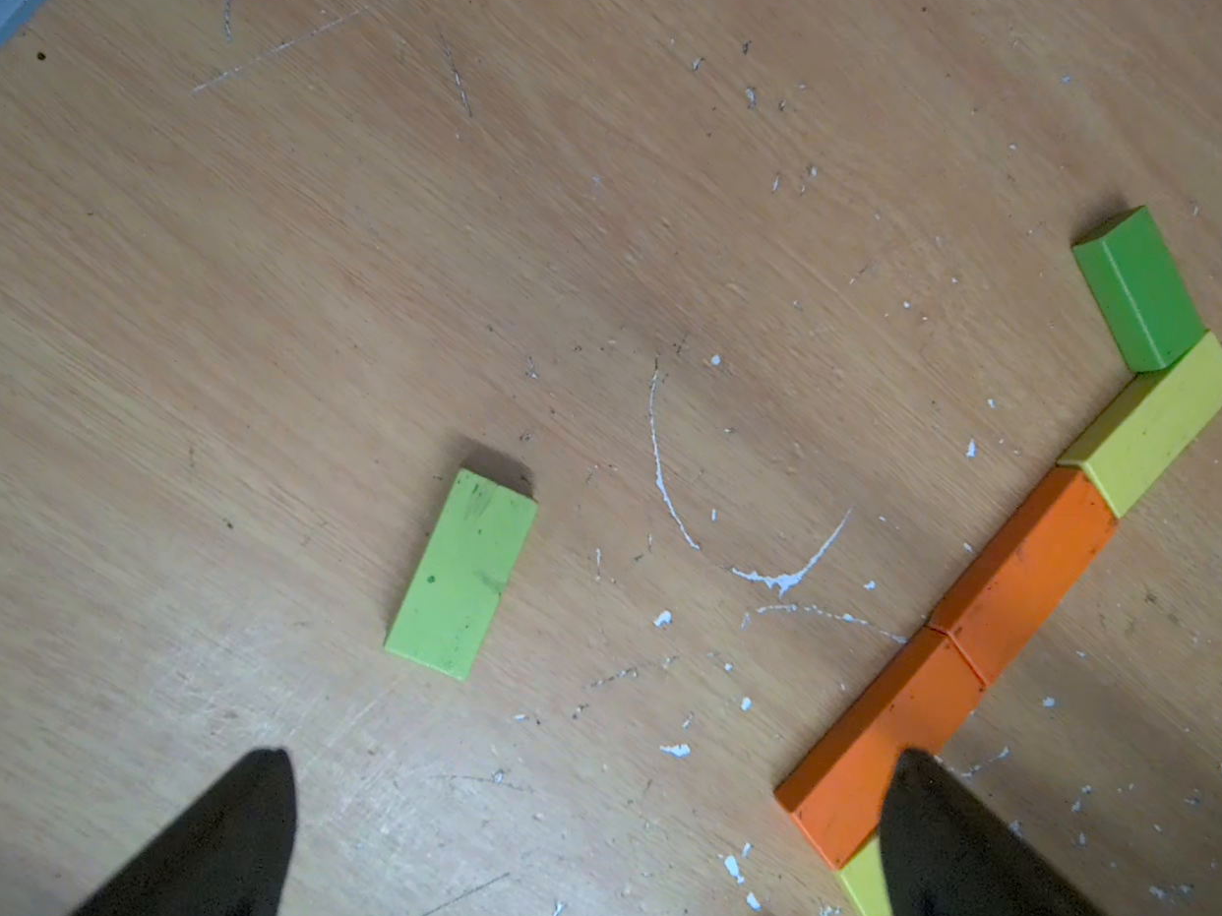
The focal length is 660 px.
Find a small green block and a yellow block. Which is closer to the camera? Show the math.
Small green block: at (474, 547), depth ≈ 22.4 cm
Yellow block: at (1170, 399), depth ≈ 29.0 cm
Comparison: 22.4 < 29.0
Closer: small green block
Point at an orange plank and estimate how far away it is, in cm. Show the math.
Position in the image: (920, 700)
Opposite edges: (805, 833), (962, 657)
Size in the image = √((962 - 805)² + (833 - 657)²) = 236 px
True size ≈ 8.9 cm
Distance = focal length · true size / size in the image = 660 · 8.9 / 236 = 24.9 cm
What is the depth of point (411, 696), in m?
0.232
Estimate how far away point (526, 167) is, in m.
0.245
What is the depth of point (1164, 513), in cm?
30.3
